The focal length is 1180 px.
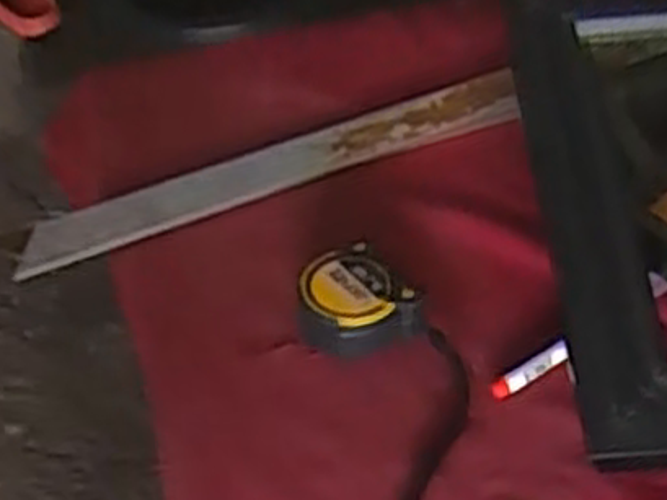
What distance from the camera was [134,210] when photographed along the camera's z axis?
0.81m

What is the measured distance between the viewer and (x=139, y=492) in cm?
152.7

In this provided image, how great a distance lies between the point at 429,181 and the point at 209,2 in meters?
1.57

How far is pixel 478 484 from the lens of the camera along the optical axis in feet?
2.14

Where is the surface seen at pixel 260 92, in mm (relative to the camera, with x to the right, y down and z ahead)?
(-56, -120, 910)

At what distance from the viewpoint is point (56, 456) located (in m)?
1.59

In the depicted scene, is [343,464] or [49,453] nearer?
[343,464]

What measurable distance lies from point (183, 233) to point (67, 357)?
3.211ft

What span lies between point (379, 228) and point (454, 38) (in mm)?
227

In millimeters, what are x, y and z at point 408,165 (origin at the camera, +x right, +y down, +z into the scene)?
(53, -59, 831)

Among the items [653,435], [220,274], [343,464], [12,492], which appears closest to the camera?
[653,435]

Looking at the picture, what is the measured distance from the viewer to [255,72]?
903 mm

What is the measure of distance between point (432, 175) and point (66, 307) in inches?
41.37

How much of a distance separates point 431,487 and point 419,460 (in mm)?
20

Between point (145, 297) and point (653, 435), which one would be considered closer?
point (653, 435)

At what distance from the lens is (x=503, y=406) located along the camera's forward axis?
693 millimetres

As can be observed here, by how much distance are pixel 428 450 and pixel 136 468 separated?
95.0 centimetres

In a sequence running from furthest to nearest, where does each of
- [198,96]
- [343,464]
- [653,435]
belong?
[198,96] → [343,464] → [653,435]

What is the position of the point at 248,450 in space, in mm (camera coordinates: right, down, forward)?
(-48, 115, 672)

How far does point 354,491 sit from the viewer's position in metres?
0.66

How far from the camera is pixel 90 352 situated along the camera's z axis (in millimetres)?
1716

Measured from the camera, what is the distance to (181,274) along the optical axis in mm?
781

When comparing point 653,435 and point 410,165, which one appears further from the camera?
point 410,165
